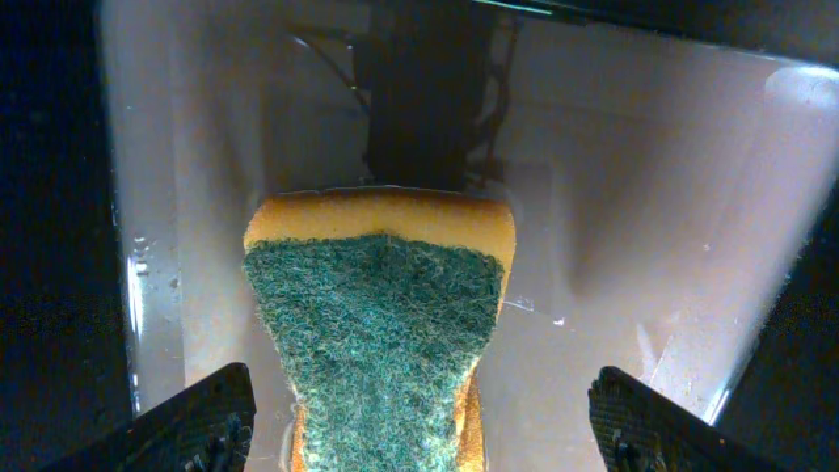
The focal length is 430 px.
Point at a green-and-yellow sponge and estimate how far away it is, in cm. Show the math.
Position in the image: (374, 315)
Edges: (268, 329), (492, 329)
Span in the image = 492 - 268 = 224 px
True span ≈ 4.3 cm
Distance = focal length * true span / span in the image = 430 * 4.3 / 224 = 8.3 cm
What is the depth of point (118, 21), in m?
0.088
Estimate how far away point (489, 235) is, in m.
0.080
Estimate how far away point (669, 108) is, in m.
0.097
